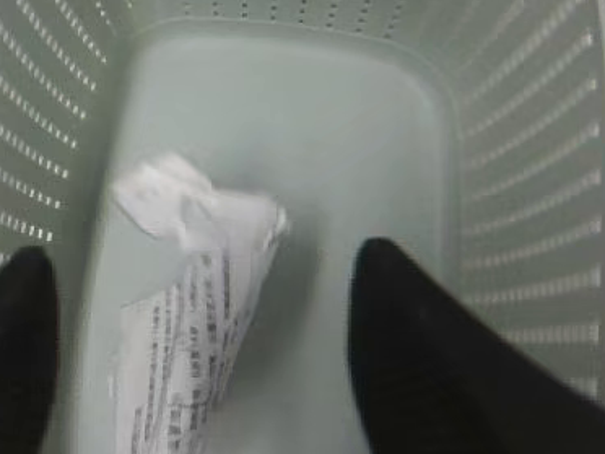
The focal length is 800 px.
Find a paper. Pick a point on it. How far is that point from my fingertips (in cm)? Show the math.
Where the fingertips would meet: pixel (207, 306), depth ~ 12.1 cm
Paper: pixel (184, 332), depth ~ 24.8 cm
Forward = object depth - fingertip depth = 24.8 - 12.1 = 12.7 cm
Right of the fingertips ~ -0.8 cm
Down from the fingertips ~ 3.5 cm
Distance = sqrt(forward**2 + right**2 + down**2) = sqrt(12.7**2 + (-0.8)**2 + 3.5**2) = 13.2 cm
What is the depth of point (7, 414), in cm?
9.4
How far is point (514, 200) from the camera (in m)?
0.222
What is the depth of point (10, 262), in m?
0.111
